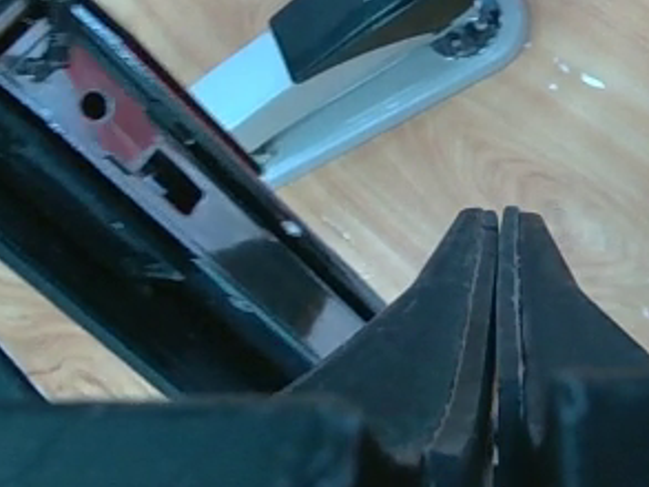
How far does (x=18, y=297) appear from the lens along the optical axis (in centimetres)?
39.4

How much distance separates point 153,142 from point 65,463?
0.346ft

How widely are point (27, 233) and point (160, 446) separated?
11.3cm

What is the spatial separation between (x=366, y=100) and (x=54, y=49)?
211mm

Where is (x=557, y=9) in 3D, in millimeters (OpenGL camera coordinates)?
(80, 80, -315)

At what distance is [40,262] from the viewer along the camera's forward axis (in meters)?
0.145

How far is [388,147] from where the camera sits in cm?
33.5

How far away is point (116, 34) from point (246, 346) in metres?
0.053

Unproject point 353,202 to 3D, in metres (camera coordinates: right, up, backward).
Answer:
(0.011, 0.015, -0.338)

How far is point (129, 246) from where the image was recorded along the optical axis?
5.64 inches

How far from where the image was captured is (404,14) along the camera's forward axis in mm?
278

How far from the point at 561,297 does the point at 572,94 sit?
0.714ft

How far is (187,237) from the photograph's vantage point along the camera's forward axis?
0.141 m

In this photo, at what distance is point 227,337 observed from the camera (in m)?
0.156

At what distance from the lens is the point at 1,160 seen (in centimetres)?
13.5

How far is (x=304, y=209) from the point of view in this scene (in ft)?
1.135

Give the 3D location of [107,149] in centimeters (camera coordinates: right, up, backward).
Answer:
(-2.8, 1.3, -13.4)

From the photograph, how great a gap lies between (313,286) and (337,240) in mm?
182
